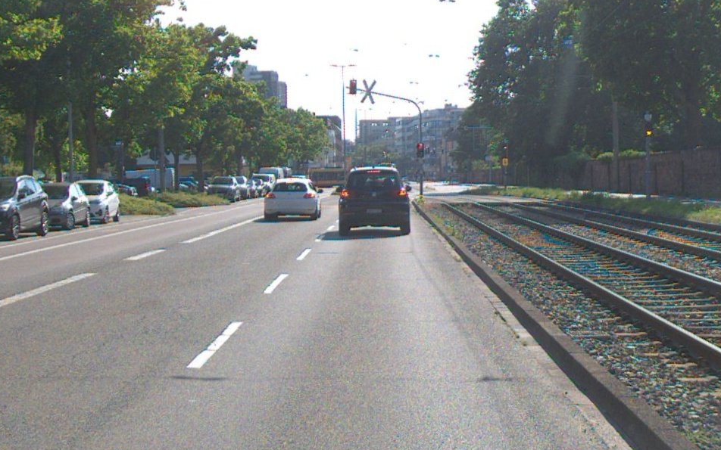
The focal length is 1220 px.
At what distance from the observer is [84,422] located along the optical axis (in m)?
7.53

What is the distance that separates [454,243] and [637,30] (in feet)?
122

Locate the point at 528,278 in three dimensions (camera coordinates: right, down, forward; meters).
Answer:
(2.22, 0.67, 16.15)

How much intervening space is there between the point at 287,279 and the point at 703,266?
20.4ft

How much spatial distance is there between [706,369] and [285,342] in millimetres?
3661

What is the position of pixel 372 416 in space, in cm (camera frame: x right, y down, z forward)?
(8, 112, 753)

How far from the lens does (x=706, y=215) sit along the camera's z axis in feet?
101

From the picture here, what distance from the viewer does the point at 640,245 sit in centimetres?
2328

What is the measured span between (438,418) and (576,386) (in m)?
1.53

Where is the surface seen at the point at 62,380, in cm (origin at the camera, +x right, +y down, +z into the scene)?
(-218, 108, 906)

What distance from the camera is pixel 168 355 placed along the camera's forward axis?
1005 centimetres

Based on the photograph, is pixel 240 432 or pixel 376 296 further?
pixel 376 296

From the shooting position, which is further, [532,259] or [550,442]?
[532,259]

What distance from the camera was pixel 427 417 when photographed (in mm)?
7525

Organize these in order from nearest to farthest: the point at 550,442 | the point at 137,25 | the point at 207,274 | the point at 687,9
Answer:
the point at 550,442 → the point at 207,274 → the point at 137,25 → the point at 687,9

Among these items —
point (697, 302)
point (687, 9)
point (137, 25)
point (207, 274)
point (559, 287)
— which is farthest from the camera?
point (687, 9)

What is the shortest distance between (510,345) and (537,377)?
1486mm

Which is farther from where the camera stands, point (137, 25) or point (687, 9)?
point (687, 9)

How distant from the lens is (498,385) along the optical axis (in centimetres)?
857

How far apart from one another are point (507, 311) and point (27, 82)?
1329 inches

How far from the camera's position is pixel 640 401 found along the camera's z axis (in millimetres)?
7336

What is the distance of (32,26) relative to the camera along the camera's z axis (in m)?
37.3

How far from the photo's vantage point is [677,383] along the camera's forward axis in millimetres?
8422
